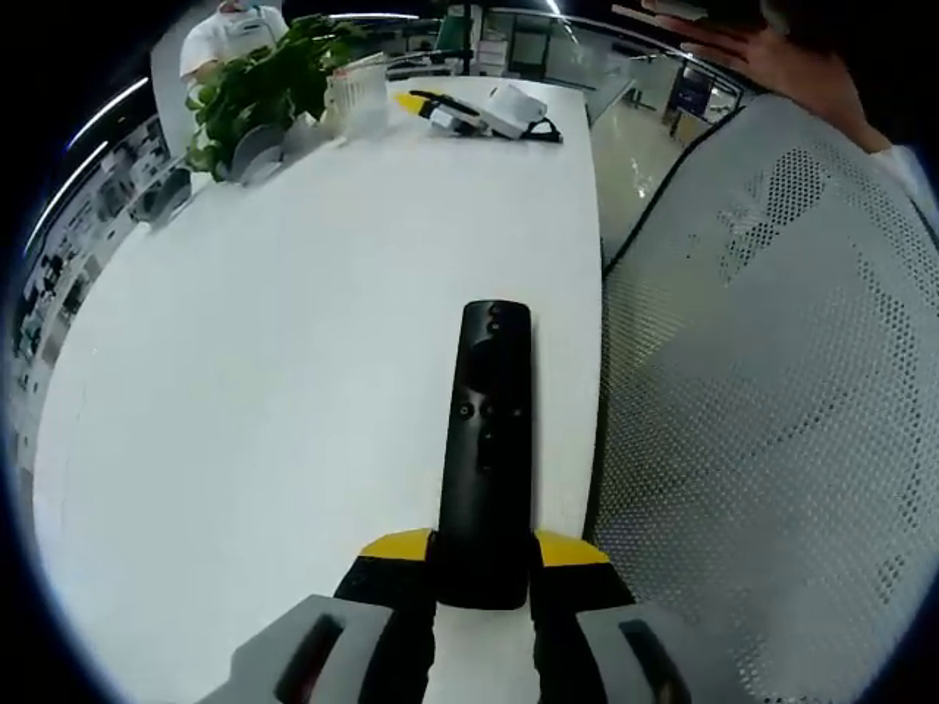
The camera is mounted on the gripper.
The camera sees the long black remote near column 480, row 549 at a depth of four inches.
